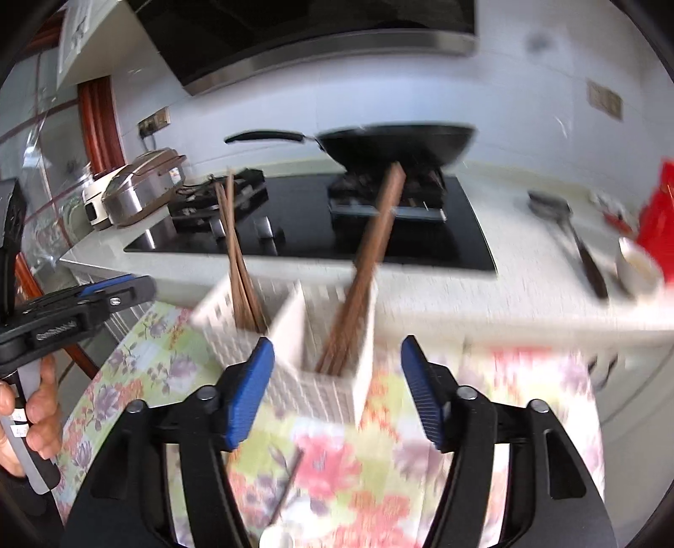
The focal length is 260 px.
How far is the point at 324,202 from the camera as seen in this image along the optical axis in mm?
522

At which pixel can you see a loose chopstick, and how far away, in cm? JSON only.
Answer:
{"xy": [287, 489], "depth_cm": 19.7}

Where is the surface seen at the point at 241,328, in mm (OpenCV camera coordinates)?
(-101, 51, 253)

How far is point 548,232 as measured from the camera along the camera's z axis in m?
0.366

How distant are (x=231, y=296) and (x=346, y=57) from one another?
2.423ft

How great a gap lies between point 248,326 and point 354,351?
11.2 cm

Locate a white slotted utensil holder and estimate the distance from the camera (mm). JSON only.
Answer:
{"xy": [320, 380], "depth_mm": 193}

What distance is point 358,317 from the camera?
0.221 m

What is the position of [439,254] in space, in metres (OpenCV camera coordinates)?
(0.136, -0.033, 0.332)

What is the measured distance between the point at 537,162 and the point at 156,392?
3.511 feet

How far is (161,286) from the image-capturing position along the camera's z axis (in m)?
0.385

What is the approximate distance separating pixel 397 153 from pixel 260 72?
62.3 centimetres

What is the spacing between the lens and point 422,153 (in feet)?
1.103

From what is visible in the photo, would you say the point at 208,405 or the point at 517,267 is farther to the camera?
the point at 517,267

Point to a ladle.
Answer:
(577, 236)

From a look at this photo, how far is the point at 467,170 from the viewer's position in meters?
0.665

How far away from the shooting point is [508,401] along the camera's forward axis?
0.243 metres

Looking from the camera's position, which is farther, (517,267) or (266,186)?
(266,186)

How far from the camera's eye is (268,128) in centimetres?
75.0

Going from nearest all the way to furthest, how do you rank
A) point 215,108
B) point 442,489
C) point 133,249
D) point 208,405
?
point 208,405 < point 442,489 < point 133,249 < point 215,108
